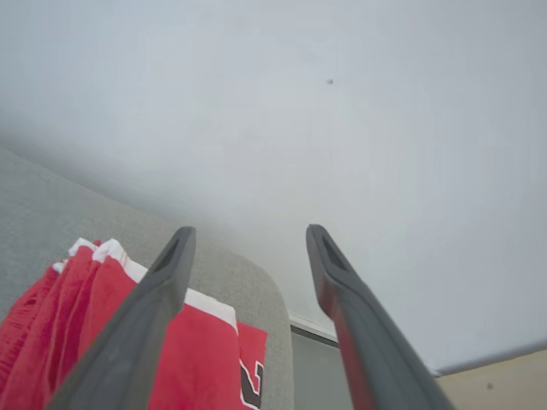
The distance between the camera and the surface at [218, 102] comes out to 35.6 cm.
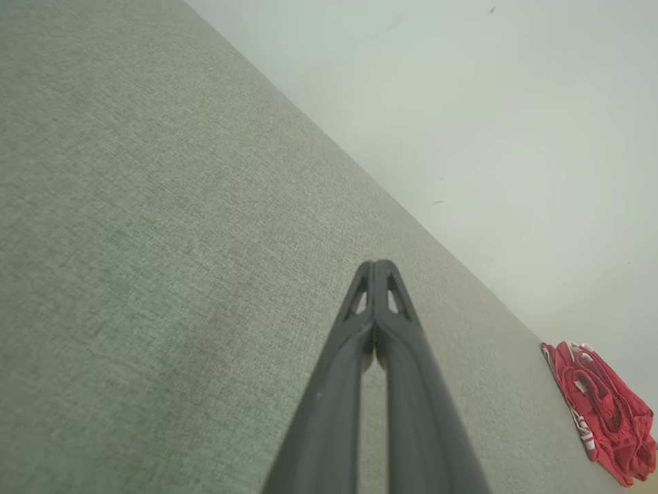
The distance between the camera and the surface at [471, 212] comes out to 62.9 cm.
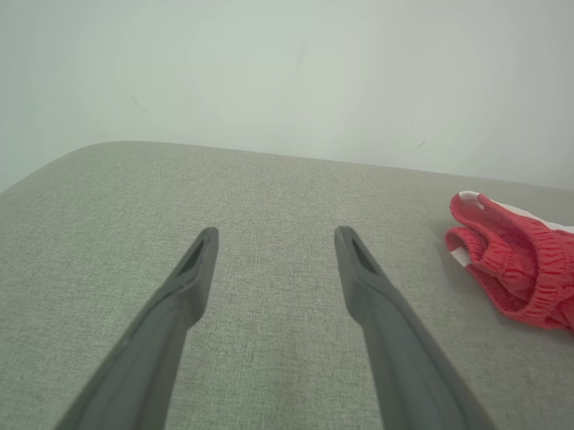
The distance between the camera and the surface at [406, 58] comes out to 54.8 cm.
